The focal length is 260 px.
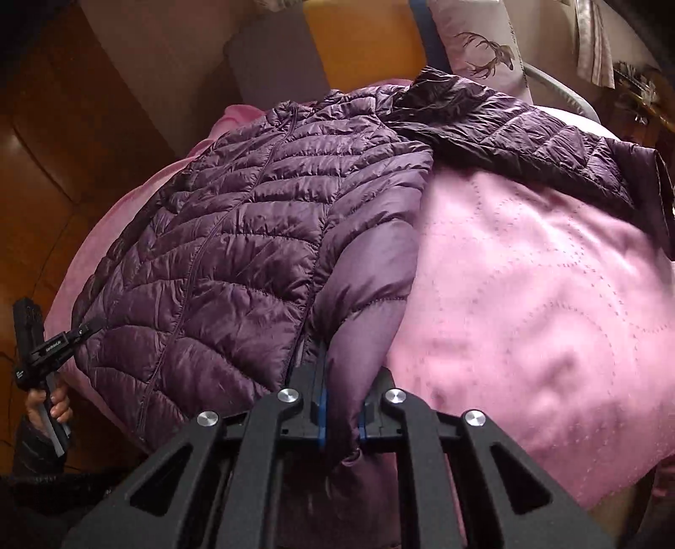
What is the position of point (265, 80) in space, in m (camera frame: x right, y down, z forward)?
(-0.302, -0.849, 0.823)

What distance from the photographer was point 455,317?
177 millimetres

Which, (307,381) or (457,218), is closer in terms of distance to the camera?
(307,381)

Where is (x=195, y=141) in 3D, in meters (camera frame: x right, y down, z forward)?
(-0.939, -0.934, 1.369)

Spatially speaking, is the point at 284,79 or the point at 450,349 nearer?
the point at 450,349

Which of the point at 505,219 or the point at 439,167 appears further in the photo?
the point at 439,167

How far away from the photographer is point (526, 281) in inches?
6.72

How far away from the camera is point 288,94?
0.867 meters

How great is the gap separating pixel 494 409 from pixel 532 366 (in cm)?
4.1

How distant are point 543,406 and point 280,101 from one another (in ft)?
3.964

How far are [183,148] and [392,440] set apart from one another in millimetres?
1991

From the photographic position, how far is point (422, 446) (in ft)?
0.189

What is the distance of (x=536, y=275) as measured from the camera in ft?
0.555

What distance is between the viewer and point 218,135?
0.755 m

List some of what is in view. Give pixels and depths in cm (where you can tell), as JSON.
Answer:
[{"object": "bed", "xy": [549, 296], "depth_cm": 15.7}, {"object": "jacket", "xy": [236, 237]}, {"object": "pillow", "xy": [477, 47]}]

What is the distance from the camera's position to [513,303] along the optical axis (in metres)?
0.167

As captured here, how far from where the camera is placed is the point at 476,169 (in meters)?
0.248

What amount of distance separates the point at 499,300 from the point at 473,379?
6.5 centimetres
